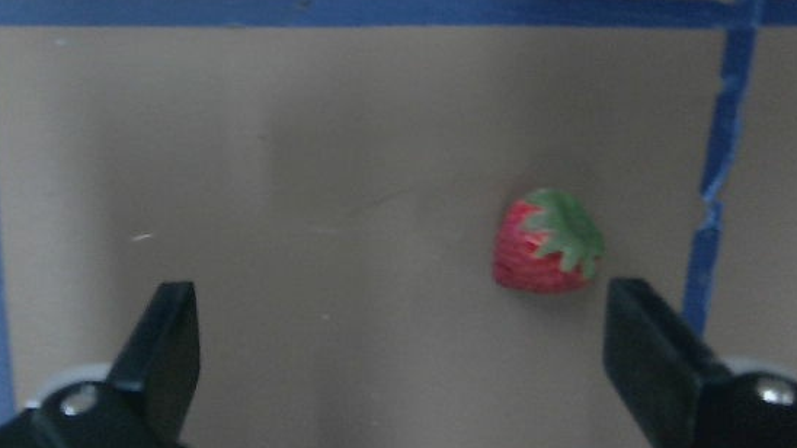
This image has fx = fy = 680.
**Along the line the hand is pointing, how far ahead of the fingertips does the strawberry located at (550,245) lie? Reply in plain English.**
Approximately 1.8 in.

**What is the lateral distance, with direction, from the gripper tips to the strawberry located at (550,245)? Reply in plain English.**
Best guess: 1.9 in right.

